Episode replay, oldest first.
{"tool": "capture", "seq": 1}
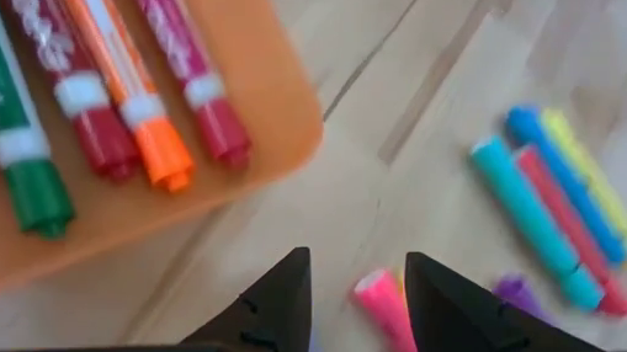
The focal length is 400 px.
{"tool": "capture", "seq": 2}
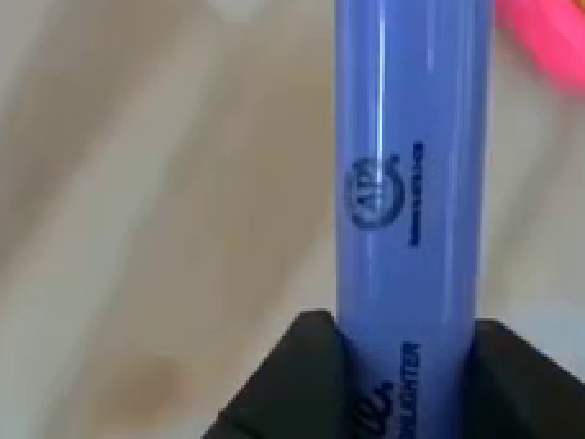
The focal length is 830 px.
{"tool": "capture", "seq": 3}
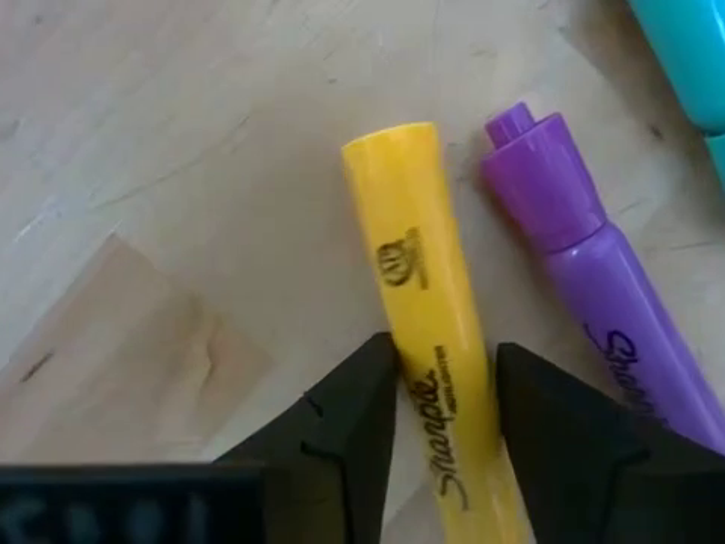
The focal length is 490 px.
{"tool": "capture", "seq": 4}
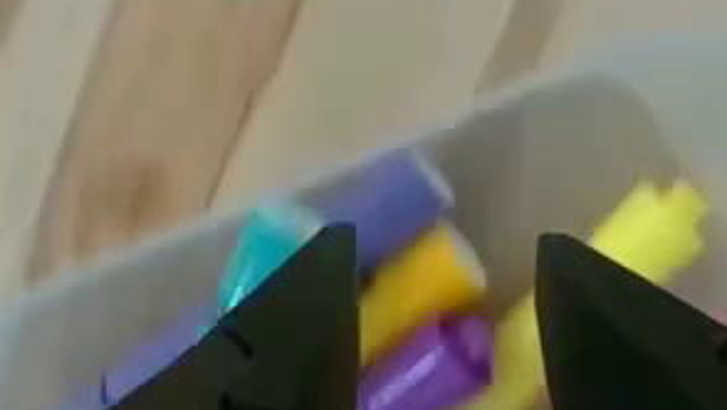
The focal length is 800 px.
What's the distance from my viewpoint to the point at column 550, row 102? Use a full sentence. The range from the camera to the point at column 550, row 102 is 183 millimeters.
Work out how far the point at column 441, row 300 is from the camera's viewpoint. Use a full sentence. From the lens, the point at column 441, row 300 is about 176 millimeters away.
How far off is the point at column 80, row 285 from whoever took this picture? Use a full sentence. The estimated depth of the point at column 80, row 285 from the camera is 210 millimeters.
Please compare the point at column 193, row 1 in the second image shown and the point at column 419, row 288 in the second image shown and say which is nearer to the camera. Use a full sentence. Weighing the point at column 193, row 1 in the second image shown against the point at column 419, row 288 in the second image shown for camera distance, the nearer is the point at column 419, row 288 in the second image shown.
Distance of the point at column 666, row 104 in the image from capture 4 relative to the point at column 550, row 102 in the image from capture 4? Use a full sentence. Between the point at column 550, row 102 in the image from capture 4 and the point at column 666, row 104 in the image from capture 4, the distance is 26 millimeters.
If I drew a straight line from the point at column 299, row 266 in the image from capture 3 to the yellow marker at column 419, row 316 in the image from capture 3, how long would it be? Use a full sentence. A straight line from the point at column 299, row 266 in the image from capture 3 to the yellow marker at column 419, row 316 in the image from capture 3 would be 29 millimeters long.
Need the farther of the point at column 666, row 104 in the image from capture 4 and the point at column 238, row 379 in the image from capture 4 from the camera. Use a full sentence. Between the point at column 666, row 104 in the image from capture 4 and the point at column 238, row 379 in the image from capture 4, the one lying at greater depth is the point at column 666, row 104 in the image from capture 4.
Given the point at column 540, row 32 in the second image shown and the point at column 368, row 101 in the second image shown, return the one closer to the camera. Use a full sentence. In the comparison between the point at column 540, row 32 in the second image shown and the point at column 368, row 101 in the second image shown, the closer to the camera is the point at column 368, row 101 in the second image shown.
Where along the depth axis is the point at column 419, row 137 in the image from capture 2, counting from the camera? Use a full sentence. The distance between the lens and the point at column 419, row 137 in the image from capture 2 is 91 millimeters.
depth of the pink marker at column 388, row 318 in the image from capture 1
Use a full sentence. Judging by eye, the pink marker at column 388, row 318 in the image from capture 1 is 179 millimeters from the camera.
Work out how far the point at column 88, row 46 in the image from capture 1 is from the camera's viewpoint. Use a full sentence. The distance between the camera and the point at column 88, row 46 in the image from capture 1 comes out to 161 millimeters.
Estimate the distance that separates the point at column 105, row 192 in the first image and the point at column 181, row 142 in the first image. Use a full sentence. In the real scene, the point at column 105, row 192 in the first image and the point at column 181, row 142 in the first image are separated by 37 millimeters, point to point.
